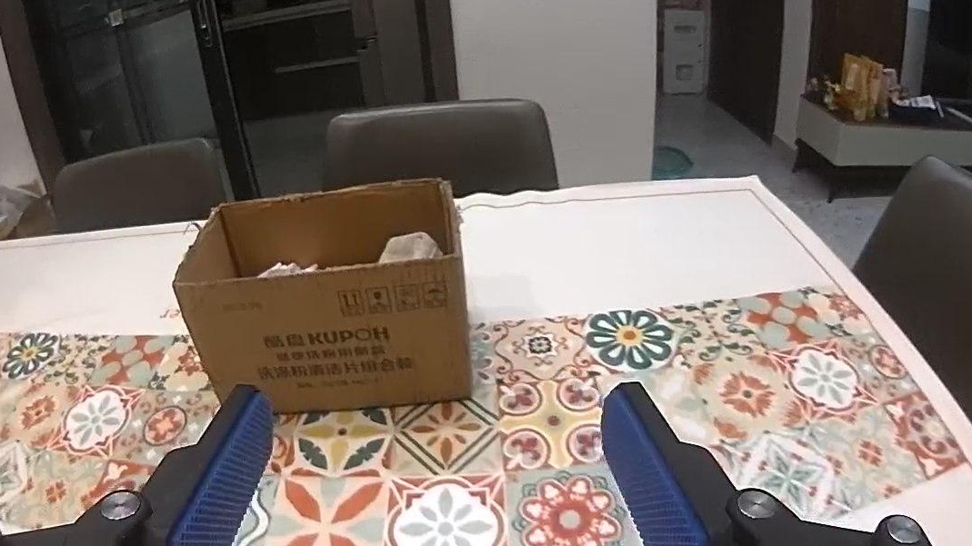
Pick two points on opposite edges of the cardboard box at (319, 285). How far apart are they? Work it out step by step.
True size ≈ 20.5 cm
Opposite edges: (310, 195), (332, 409)
Size in pixels = √((332 − 310)² + (409 − 195)²) = 215 px
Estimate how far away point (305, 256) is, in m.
0.562
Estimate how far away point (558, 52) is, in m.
1.504
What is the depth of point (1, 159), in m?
1.681
